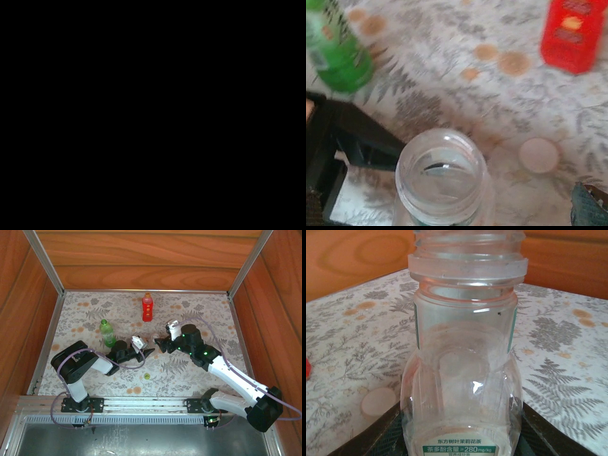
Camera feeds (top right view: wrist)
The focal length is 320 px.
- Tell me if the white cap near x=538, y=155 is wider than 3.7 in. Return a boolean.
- false
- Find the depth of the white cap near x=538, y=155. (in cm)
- The camera is 32.2 cm from the white cap near x=538, y=155.
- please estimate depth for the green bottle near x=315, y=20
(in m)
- Around 0.310 m.
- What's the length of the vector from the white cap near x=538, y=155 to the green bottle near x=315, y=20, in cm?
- Just about 25.8 cm.
